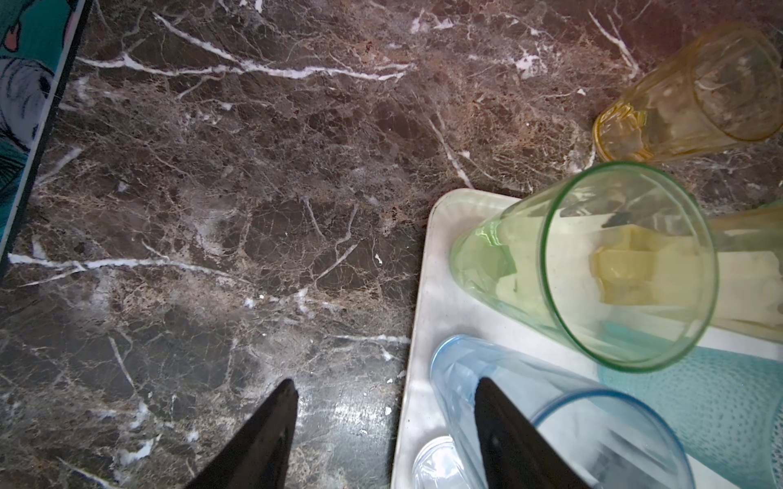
what's the forward distance to the tray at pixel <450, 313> from the fingertips along the tool axis
Approximately 0.13 m.

right shift needed to reach the pale blue tumbler at pixel <613, 440>?
Yes.

Sideways adjustment for the tray?
0.06 m to the right.

